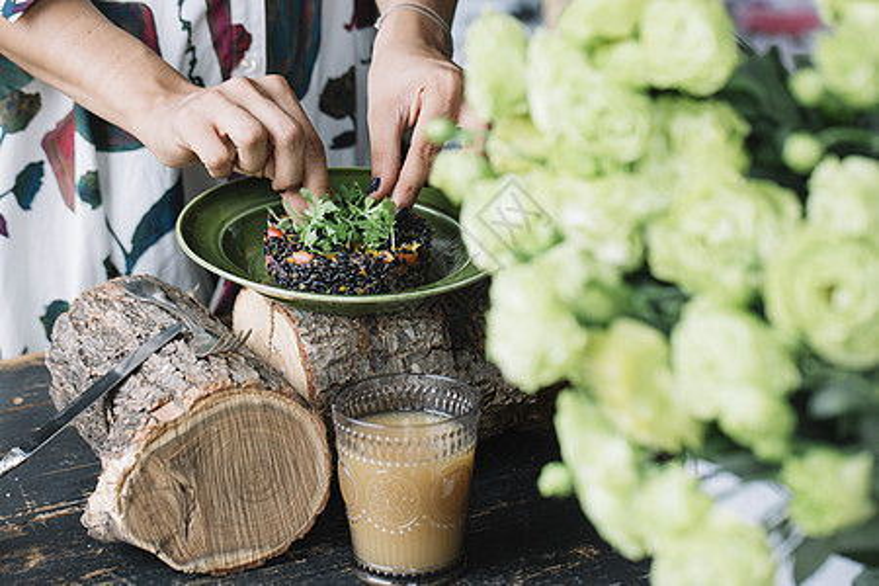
the black rice salad range from camera (centimetres)	100.4
the microgreens garnish depth (centimetres)	100.6
the wooden log slice @ (385, 352) distance to camera (centimetres)	98.6
depth at the green ceramic bowl (centimetres)	108.3
depth at the point at (334, 258) (centimetres)	98.4
